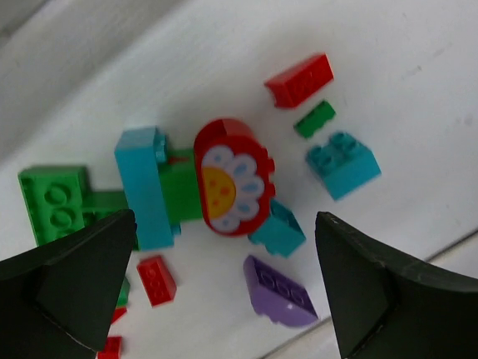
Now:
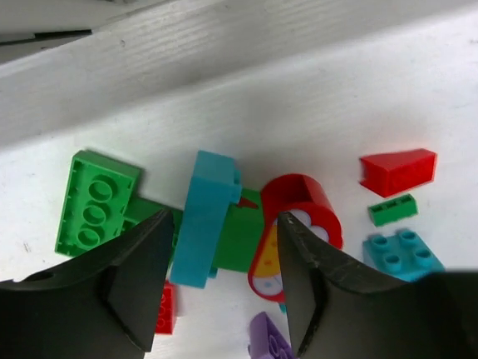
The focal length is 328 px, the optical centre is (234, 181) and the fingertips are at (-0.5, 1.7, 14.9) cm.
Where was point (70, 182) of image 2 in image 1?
[26, 200]
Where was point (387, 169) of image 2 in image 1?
[283, 82]
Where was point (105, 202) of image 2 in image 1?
[64, 206]
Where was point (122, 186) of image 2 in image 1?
[72, 186]
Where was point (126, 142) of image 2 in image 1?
[61, 147]
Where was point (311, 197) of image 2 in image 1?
[226, 131]
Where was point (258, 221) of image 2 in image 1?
[190, 168]
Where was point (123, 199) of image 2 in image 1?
[77, 197]
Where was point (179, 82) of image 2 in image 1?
[78, 79]
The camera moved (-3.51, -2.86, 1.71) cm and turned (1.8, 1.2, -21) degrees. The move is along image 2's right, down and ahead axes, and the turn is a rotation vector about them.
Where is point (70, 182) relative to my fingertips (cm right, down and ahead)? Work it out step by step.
Match in image 1: (26, 200)
Lens distortion: small
With the camera's turn undone = (26, 200) rotated by (-1.8, -1.2, 21) degrees = (22, 132)
Shift in y = 132 − 182 = -50 px
Pixels from centre = 132 − 181 = -49 px
Depth = (focal length × move down − pixels from centre × move ahead) ÷ shift = (328 × (-2.86) − (-49) × 1.71) ÷ (-50) = (-938.08 − (-83.79)) ÷ (-50) = -854.29 ÷ (-50) = 17.1 cm
Right of the camera ≈ -8.7 cm
Down from the camera ≈ 0.1 cm
Offset = (right, down, depth) − fingertips = (-8.7, 0.1, 17.1) − (-0.5, 1.7, 14.9) = (-8.2, -1.6, 2.2) cm
Between the fingers? no
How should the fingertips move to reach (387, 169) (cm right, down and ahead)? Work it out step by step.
Match in image 1: (283, 82)
Lens distortion: small
With the camera's turn undone = (283, 82) rotated by (-1.8, -1.2, 21) degrees = (306, 116)
Shift in x = 306 − 387 = -81 px
Pixels from centre = 306 − 234 = 72 px
Depth = (focal length × move right − pixels from centre × move ahead) ÷ shift = (328 × (-3.51) − 72 × 1.71) ÷ (-81) = (-1151.28 − 123.12) ÷ (-81) = -1274.4 ÷ (-81) = 15.7 cm
Right of the camera = (x − centre x) × depth ÷ focal length = (387 − 234) × 15.7 ÷ 328 = 7.3 cm
Down from the camera = (y − centre y) × depth ÷ focal length = (169 − 181) × 15.7 ÷ 328 = -0.6 cm
Offset = (right, down, depth) − fingertips = (7.3, -0.6, 15.7) − (-0.5, 1.7, 14.9) = (7.8, -2.3, 0.8) cm
Between the fingers? no
